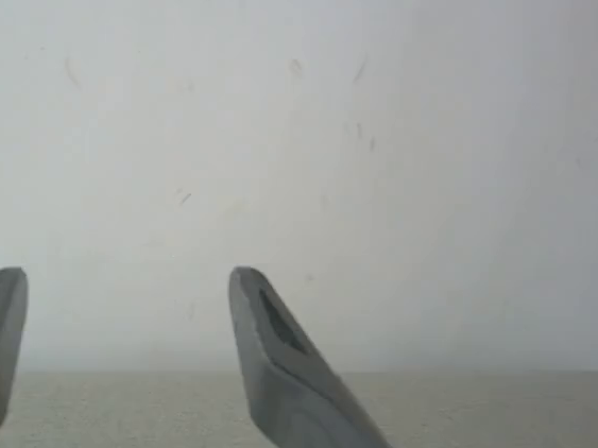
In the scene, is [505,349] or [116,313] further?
[505,349]

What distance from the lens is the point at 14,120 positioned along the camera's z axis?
1.311 feet

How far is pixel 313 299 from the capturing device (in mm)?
599

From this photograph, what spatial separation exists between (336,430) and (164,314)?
489 mm

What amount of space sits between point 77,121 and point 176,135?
0.090 metres

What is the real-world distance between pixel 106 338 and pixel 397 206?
1.082 ft

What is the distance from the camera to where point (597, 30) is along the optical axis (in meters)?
0.585

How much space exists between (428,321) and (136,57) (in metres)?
0.452

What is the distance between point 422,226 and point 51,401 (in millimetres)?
414

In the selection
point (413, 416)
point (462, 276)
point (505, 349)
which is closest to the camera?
point (413, 416)

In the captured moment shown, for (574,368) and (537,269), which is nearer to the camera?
(537,269)

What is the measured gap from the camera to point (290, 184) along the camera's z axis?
52.8 cm

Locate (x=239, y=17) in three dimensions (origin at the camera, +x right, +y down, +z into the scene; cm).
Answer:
(-4.9, -17.4, 44.2)

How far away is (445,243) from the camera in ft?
2.073

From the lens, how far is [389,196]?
22.74 inches

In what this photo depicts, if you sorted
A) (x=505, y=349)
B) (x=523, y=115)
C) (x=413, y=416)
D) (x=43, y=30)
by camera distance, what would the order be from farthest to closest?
(x=505, y=349) > (x=523, y=115) > (x=413, y=416) > (x=43, y=30)

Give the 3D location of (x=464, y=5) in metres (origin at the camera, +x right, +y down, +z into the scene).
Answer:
(0.144, -0.196, 0.519)

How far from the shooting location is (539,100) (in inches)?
23.38

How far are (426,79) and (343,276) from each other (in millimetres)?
215

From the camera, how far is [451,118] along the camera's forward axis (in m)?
0.565

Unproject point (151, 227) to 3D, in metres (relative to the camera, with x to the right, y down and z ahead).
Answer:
(-0.139, 0.005, 0.490)

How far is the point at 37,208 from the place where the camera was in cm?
43.8

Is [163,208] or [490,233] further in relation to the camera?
[490,233]
